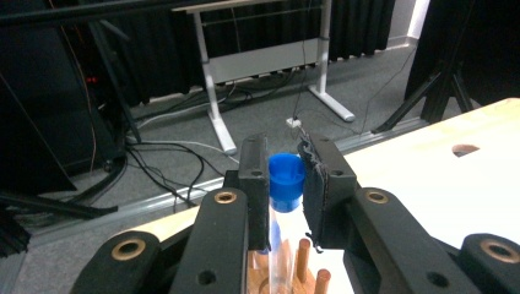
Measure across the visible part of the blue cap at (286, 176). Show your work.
Physical size ≈ 2.1 cm
Opposite edges: (286, 153), (286, 211)
Apparent size = 211 − 153 = 58 px
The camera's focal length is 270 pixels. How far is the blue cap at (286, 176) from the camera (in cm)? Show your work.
Distance = focal length × physical size ÷ apparent size = 270 × 2.1 ÷ 58 = 9.8 cm
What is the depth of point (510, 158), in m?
0.379
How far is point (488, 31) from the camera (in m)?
1.126
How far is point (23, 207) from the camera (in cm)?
96.6
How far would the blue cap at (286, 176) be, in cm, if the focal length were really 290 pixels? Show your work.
Distance = focal length × physical size ÷ apparent size = 290 × 2.1 ÷ 58 = 10.5 cm
